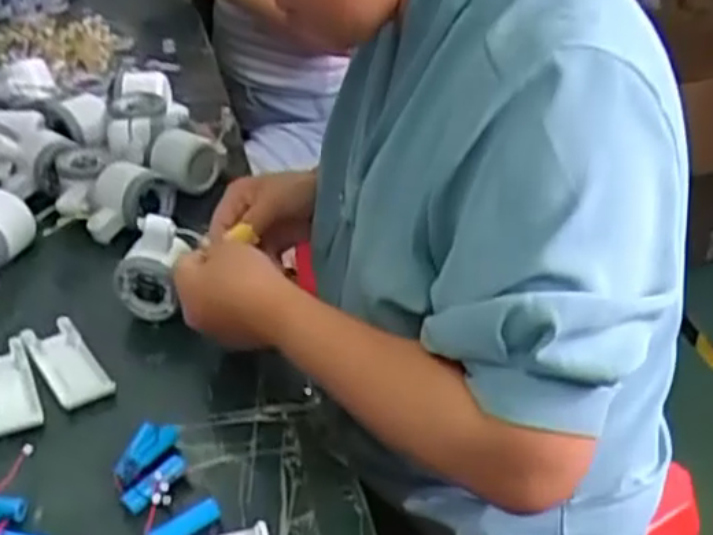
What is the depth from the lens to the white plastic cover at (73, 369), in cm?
66.9
